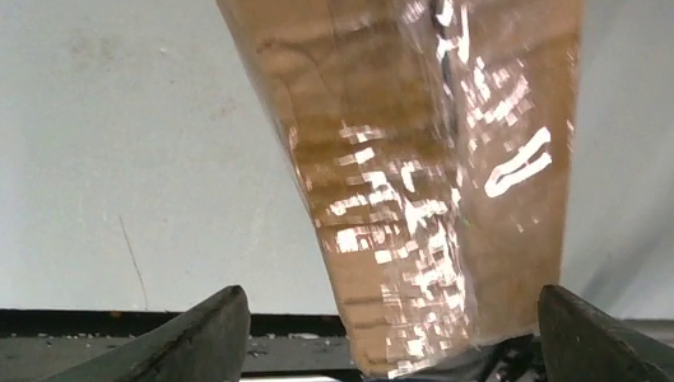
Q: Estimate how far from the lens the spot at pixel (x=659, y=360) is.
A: 0.08 meters
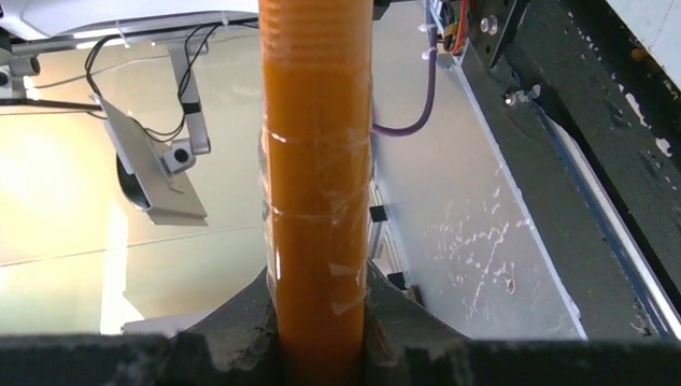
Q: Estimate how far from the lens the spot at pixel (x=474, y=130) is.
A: 0.40 meters
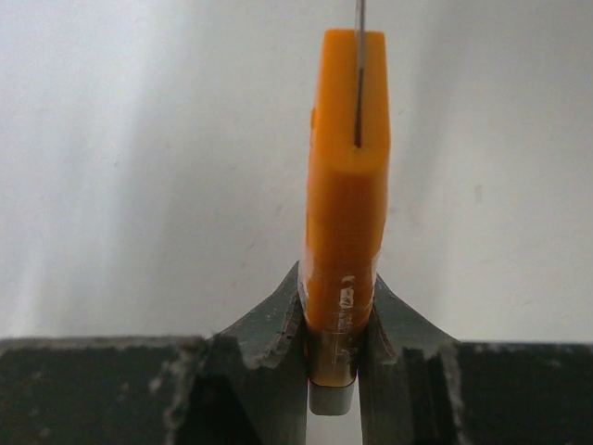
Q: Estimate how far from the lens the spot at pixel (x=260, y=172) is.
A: 0.30 meters
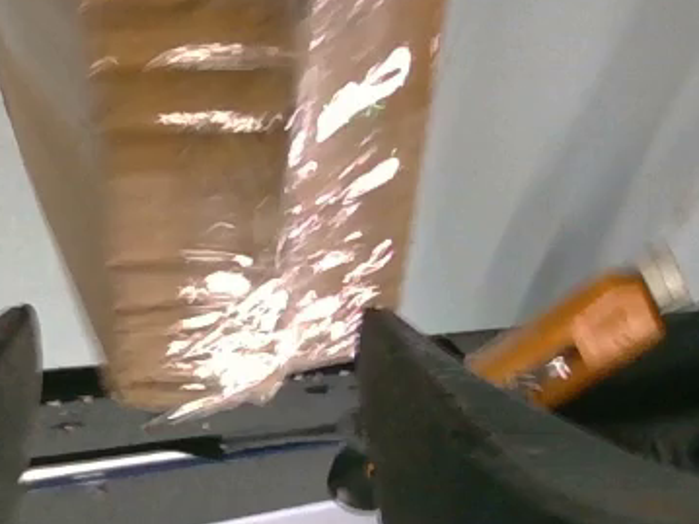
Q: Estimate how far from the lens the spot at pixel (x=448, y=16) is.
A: 0.40 meters
